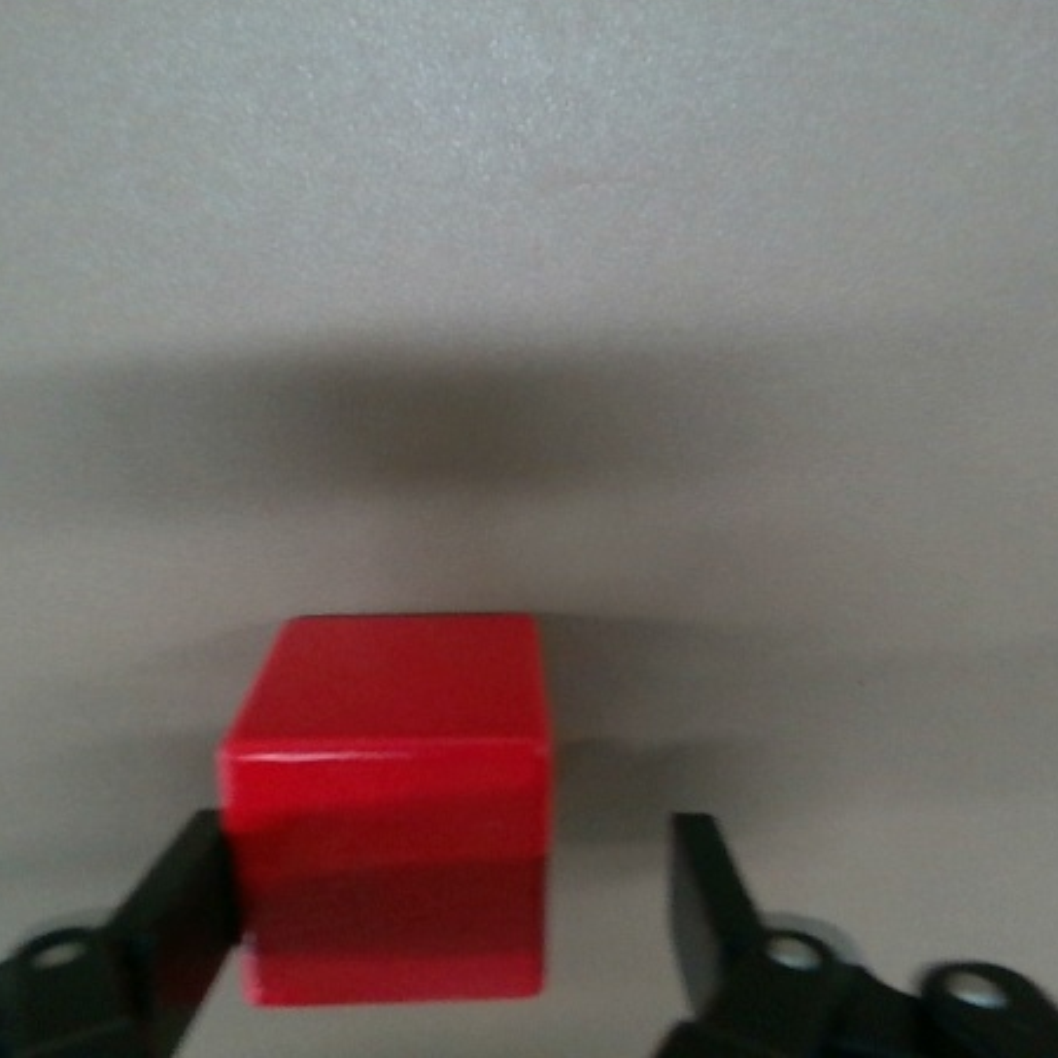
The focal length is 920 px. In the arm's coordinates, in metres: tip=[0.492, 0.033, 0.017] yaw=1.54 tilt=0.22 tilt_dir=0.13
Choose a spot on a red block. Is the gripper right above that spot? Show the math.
Red block: at (389, 814)
Spot straight below the gripper: (456, 848)
Gap right in the image ≈ -0.009 m
Gap up in the image ≈ 0.024 m
Image right, in the arm's axes = (cos(yaw), sin(yaw)) = (cos(1.54), sin(1.54)) = (0.031, 1.000)
Image up, in the arm's axes = (-sin(yaw), cos(yaw)) = (-1.000, 0.031)
Move = gap right * image right + gap up * image up = -0.009 * (0.031, 1.000) + 0.024 * (-1.000, 0.031) = (-0.024, -0.008) m
Target = tip + move = (0.492, 0.033) + (-0.024, -0.008) = (0.468, 0.025) m
Length of the move = sqrt((-0.024)^2 + (-0.008)^2) = 0.025 m
Lined up (within 0.02 m)? 0.025 >= 0.02, so no
